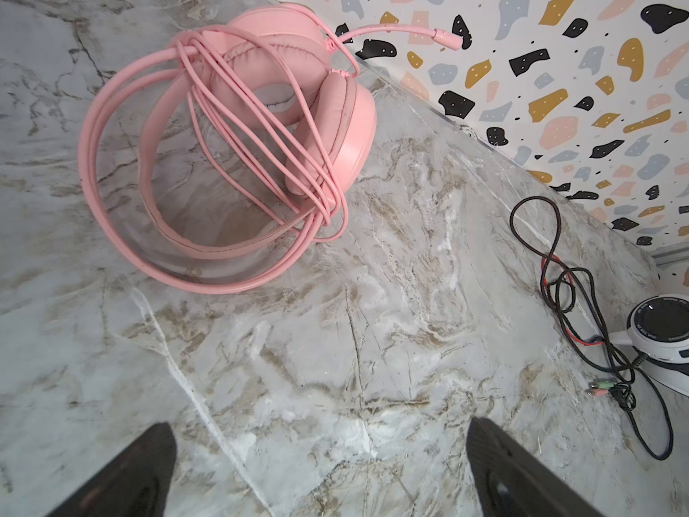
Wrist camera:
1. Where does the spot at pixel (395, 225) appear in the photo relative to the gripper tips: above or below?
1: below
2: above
2: above
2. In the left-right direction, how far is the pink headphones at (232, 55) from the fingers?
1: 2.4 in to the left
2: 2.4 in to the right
1: 2.4 in to the left
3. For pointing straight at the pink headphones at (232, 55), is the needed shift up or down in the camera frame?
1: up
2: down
1: up
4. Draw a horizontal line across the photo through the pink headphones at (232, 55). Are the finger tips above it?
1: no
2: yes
1: no
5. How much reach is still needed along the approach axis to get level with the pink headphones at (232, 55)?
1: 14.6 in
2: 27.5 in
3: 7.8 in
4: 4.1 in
3: 7.8 in
